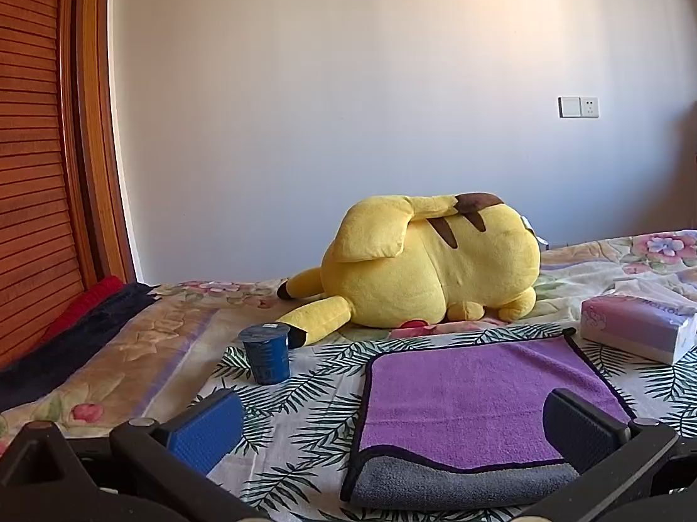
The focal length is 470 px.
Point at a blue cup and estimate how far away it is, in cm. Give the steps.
Pixel: (267, 352)
Edge pixels: (263, 324), (264, 384)
Apparent span = √((264 − 263)² + (384 − 324)²) = 60 px
True span ≈ 7.8 cm
Depth = focal length × true span / apparent span = 470 × 7.8 / 60 = 61.1 cm
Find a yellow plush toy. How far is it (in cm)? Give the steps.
Pixel: (429, 258)
Edge pixels: (321, 262), (540, 259)
Apparent span = √((540 − 321)² + (262 − 259)²) = 219 px
True span ≈ 37.4 cm
Depth = focal length × true span / apparent span = 470 × 37.4 / 219 = 80.3 cm
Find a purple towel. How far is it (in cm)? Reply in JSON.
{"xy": [473, 396], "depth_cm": 50.3}
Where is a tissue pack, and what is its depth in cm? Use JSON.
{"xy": [638, 328], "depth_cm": 54.6}
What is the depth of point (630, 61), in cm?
158.3
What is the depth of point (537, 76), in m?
1.62
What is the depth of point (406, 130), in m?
1.68
